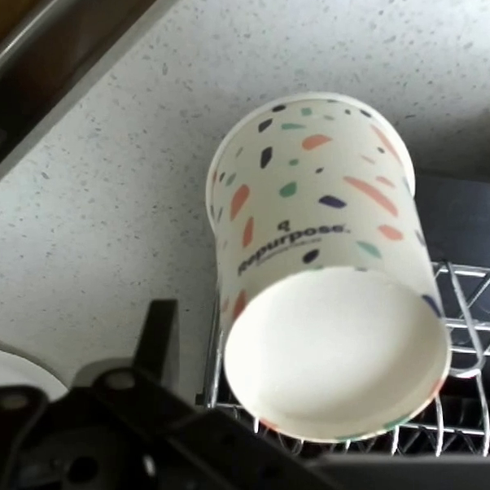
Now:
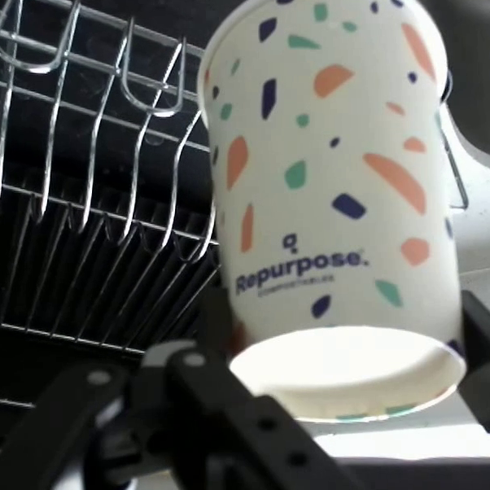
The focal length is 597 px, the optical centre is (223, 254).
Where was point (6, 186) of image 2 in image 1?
hidden
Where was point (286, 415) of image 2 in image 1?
on the gripper
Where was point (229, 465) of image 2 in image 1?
on the gripper
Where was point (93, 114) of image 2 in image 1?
hidden
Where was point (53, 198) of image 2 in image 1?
hidden
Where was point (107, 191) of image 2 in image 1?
hidden
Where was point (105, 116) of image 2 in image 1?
hidden
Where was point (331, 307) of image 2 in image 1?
moved
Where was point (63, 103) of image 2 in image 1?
hidden
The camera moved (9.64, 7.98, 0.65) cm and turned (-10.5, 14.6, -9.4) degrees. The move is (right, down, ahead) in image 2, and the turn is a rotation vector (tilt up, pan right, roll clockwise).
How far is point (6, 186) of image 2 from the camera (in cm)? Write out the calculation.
Same point in image 1: hidden, so can't triangulate
Estimated depth ≈ 40.0 cm
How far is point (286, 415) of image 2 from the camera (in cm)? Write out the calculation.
Same point in image 1: it moves with the camera, so can't triangulate
Estimated depth ≈ 9.7 cm
